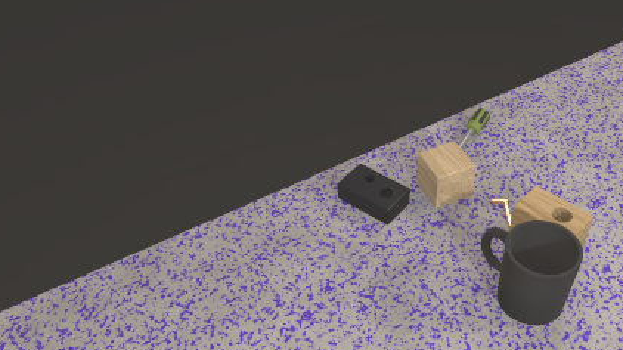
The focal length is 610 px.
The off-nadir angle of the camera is 48 degrees.
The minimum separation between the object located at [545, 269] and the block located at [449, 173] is 3.7 in.
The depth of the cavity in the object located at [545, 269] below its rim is 2.8 in.
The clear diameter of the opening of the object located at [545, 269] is 2.5 in.
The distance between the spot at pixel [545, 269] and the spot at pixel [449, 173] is 5.8 in.
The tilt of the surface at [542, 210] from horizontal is 1 degree.
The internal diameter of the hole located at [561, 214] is 0.8 in.
